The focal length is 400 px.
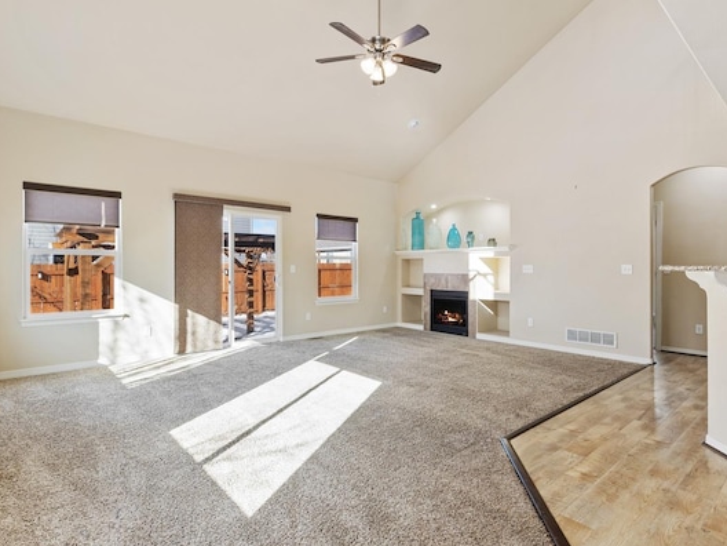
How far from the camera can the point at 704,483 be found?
208cm

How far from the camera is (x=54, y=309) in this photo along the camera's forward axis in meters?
5.01

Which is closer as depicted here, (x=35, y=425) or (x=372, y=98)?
(x=35, y=425)

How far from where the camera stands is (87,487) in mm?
2312

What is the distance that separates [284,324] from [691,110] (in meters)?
6.21

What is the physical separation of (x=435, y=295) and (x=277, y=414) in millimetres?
4686

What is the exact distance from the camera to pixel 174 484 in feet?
7.53

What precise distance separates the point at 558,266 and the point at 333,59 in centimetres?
410

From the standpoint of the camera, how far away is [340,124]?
20.1 feet

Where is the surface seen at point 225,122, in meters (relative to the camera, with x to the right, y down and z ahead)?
(-1.85, -2.04, 5.57)

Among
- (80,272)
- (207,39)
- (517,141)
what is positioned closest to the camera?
(207,39)

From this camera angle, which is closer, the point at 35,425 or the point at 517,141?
the point at 35,425

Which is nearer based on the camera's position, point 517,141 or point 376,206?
point 517,141

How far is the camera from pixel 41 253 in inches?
194

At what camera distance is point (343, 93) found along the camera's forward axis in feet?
18.1

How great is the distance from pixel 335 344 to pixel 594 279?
12.7 feet

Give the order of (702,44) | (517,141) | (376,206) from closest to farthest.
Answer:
(702,44), (517,141), (376,206)

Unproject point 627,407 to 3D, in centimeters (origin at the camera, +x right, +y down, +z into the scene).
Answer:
(226, 115, 330)

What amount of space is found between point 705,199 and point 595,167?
1.62 metres

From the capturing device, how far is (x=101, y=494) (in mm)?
2235

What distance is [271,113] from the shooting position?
5606 mm

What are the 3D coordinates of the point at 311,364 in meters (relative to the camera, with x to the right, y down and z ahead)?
(-0.63, 1.13, 5.04)

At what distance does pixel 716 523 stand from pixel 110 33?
5816 millimetres
